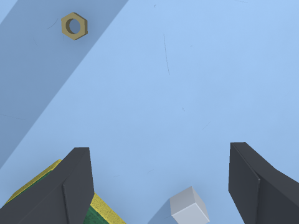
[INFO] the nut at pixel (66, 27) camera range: 212 millimeters.
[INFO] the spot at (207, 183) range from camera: 269 millimeters.
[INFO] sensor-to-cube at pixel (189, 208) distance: 245 millimeters.
